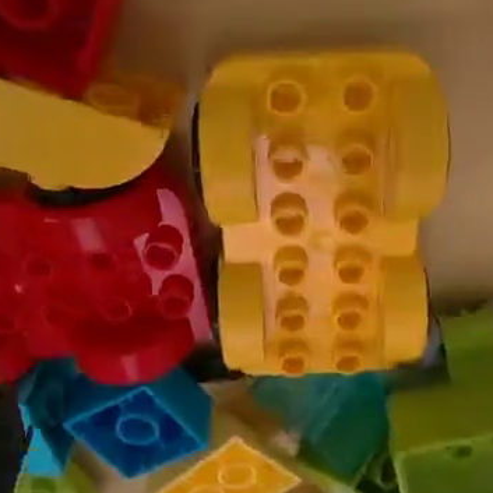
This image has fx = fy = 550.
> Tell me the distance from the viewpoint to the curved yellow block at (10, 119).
11.7 centimeters
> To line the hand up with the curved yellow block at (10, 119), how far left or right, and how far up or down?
left 6.0 centimeters; up 3.9 centimeters
